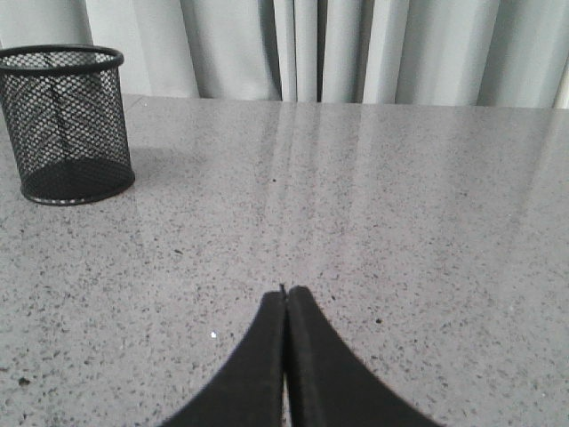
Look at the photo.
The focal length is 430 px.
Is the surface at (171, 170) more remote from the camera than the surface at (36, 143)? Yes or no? Yes.
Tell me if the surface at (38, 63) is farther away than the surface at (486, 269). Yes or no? Yes.
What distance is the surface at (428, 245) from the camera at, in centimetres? Approximately 28.3 centimetres.
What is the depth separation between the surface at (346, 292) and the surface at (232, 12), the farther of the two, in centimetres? Approximately 33.5 centimetres.
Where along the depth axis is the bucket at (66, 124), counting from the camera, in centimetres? Approximately 29.1 centimetres.
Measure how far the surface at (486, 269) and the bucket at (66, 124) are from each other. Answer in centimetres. Approximately 28.3 centimetres.
